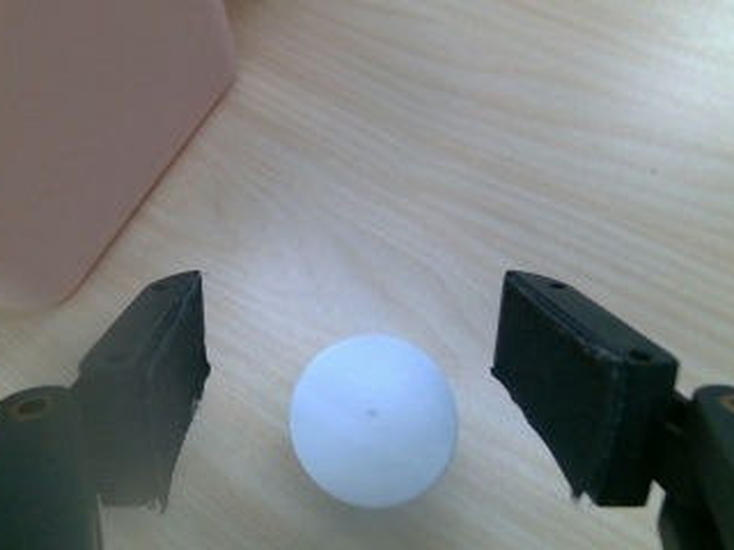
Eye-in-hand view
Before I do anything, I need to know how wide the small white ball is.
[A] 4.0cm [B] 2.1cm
A
